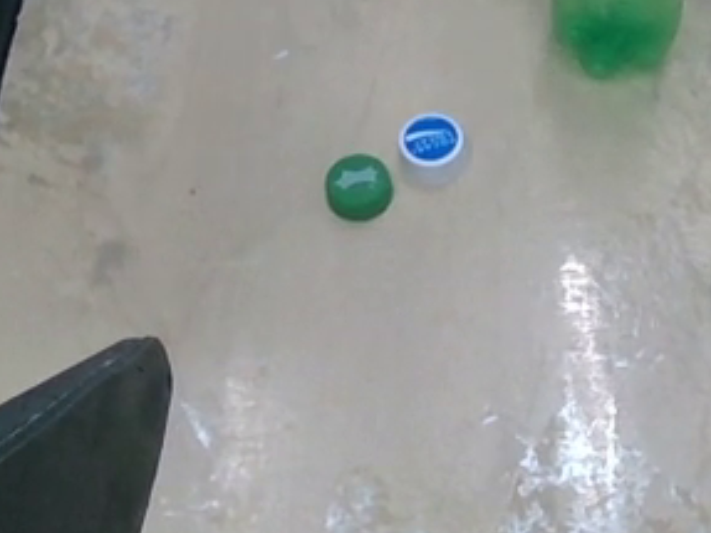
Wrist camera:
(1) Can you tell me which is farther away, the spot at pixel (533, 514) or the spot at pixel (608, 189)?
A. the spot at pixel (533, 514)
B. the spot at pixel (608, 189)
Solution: B.
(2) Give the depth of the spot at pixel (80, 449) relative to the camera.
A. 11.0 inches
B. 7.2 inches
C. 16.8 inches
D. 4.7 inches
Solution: D.
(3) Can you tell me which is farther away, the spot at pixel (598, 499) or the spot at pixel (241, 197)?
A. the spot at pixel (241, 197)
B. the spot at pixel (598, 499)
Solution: A.
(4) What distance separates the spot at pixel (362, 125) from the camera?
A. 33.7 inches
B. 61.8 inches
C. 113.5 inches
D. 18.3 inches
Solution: D.
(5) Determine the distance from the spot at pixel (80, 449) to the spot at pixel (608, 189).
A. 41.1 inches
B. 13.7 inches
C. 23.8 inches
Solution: B.
